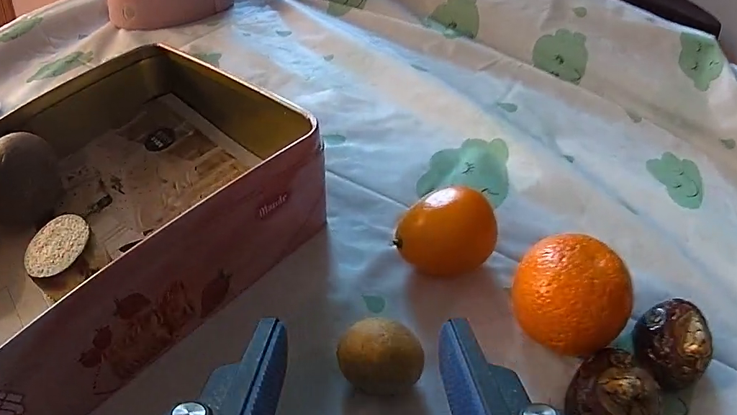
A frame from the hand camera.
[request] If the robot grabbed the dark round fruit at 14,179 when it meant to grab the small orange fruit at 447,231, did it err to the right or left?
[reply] left
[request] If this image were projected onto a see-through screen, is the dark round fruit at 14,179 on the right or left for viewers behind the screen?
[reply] right
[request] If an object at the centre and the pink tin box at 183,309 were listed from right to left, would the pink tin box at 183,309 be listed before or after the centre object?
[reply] after
